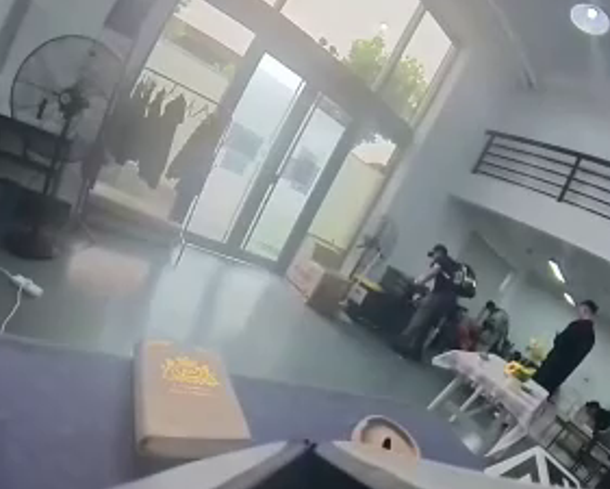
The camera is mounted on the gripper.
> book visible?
yes
